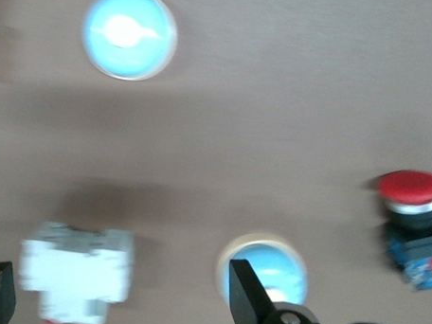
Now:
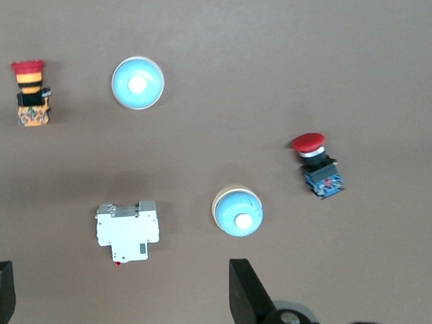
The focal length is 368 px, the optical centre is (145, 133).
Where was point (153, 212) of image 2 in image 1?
[122, 253]
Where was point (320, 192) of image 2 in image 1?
[416, 278]
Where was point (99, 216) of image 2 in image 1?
[31, 242]
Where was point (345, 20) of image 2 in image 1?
out of view
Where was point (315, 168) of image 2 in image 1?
[417, 234]
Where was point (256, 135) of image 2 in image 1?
[316, 156]
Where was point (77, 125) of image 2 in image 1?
[25, 90]
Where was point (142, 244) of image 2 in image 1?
[92, 301]
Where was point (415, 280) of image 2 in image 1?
out of view
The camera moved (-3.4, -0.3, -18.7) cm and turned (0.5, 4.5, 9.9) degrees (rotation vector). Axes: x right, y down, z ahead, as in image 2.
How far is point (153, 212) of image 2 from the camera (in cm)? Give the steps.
Same point in image 1: (122, 253)
Lens distortion: small
With the camera's turn undone = (122, 253) rotated by (-0.5, -4.5, -9.9) degrees = (114, 262)
Parallax in y = 262 - 212 = 50 px
Pixels from centre = 262 - 133 = 129 px
Depth = (focal length * move down - pixels from centre * move ahead) / parallax = (368 * (-0.3) - 129 * (-18.7)) / 50 = (-110.4 - (-2412.3)) / 50 = 2301.9 / 50 = 46.0 cm
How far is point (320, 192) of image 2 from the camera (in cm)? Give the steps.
Same point in image 1: (416, 278)
Lens distortion: small
With the camera's turn undone = (416, 278) rotated by (-0.5, -4.5, -9.9) degrees = (394, 230)
Parallax in x = 394 - 320 = 74 px
Pixels from centre = 394 - 145 = 249 px
Depth = (focal length * move right - pixels from centre * move ahead) / parallax = (368 * (-3.4) - 249 * (-18.7)) / 74 = (-1251.2 - (-4656.3)) / 74 = 3405.1 / 74 = 46.0 cm
